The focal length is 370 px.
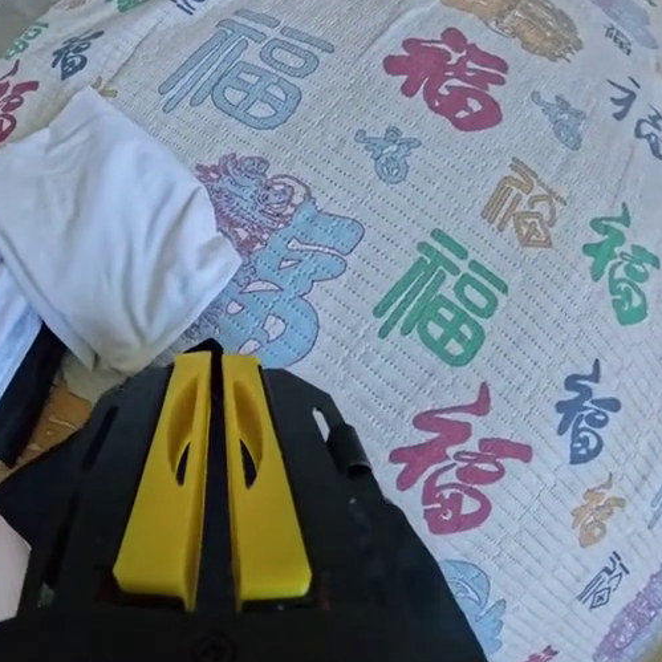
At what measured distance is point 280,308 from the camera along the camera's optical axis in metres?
0.310

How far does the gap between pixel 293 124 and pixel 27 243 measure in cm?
26.2

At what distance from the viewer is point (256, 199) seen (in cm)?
31.7

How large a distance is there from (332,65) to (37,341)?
1.322ft

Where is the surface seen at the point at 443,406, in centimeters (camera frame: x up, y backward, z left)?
(-6.0, -31.0, -9.7)

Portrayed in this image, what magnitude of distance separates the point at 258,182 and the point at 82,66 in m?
0.277

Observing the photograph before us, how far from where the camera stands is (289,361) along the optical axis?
307 millimetres

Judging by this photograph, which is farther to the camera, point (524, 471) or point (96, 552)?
point (524, 471)

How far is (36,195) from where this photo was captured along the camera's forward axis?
239 mm

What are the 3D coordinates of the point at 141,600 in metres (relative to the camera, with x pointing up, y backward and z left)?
(-0.047, -0.048, 0.030)

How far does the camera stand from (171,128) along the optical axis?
31.8 cm

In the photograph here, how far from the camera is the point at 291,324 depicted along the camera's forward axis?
0.309m

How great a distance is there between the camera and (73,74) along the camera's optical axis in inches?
12.19

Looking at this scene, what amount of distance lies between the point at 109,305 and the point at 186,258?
0.075 metres

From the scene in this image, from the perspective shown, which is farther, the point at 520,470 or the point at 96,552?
the point at 520,470

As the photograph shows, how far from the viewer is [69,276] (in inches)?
9.57

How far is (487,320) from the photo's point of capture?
0.317 m

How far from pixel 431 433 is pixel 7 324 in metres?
0.382

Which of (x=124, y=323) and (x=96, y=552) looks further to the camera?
(x=124, y=323)

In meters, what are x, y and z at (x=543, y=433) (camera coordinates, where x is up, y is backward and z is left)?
(-0.084, -0.312, -0.196)

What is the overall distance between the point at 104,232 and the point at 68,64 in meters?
0.283
